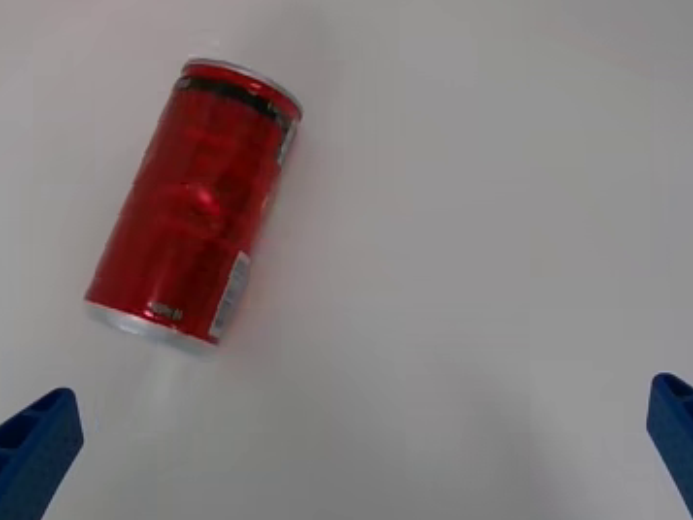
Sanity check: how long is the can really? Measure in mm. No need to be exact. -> 102 millimeters
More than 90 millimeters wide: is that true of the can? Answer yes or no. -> no
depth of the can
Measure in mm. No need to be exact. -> 279 millimeters
